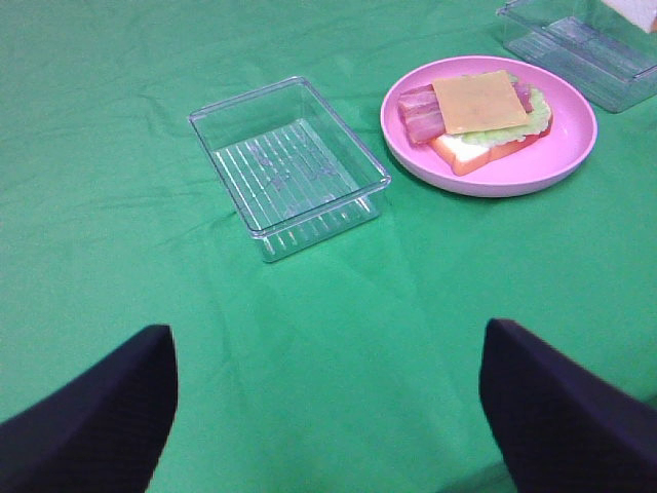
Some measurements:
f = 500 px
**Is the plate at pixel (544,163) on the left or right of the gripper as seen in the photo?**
Right.

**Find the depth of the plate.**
502 mm.

